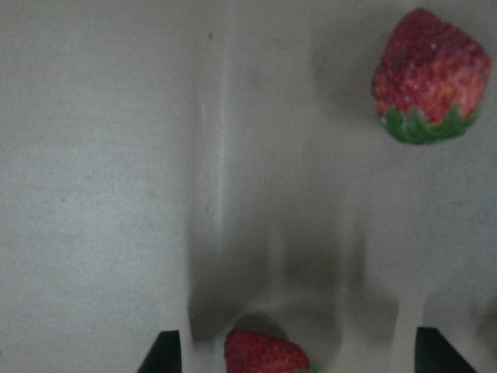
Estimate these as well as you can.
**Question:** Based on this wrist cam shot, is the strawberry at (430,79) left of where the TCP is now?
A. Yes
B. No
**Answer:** B

